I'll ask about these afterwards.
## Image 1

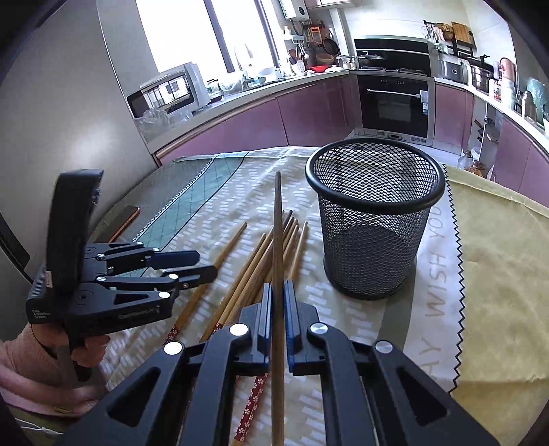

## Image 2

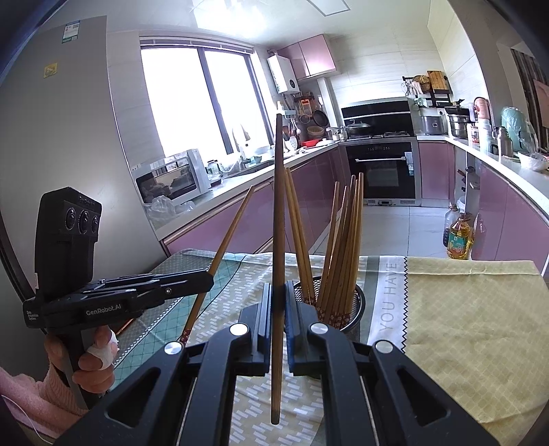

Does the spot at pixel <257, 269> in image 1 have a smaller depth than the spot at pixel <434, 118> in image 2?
yes

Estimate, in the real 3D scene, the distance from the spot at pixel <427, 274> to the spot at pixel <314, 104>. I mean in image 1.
around 1.524 m

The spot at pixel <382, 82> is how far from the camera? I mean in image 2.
around 1.866 m

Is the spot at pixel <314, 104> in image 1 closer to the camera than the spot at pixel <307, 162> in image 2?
yes

